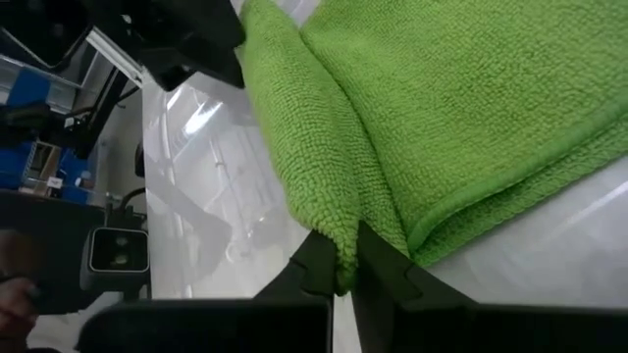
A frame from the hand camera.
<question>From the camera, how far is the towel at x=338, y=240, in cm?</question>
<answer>8.8 centimeters</answer>
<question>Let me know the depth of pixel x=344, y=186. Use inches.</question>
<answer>4.1 inches</answer>
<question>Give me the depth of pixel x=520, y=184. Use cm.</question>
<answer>9.8 centimeters</answer>
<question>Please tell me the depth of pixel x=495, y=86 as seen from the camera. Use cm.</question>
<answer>11.1 centimeters</answer>
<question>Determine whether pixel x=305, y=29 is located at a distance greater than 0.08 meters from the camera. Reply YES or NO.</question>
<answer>YES</answer>
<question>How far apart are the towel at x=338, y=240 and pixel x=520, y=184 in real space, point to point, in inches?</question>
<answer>2.4 inches</answer>
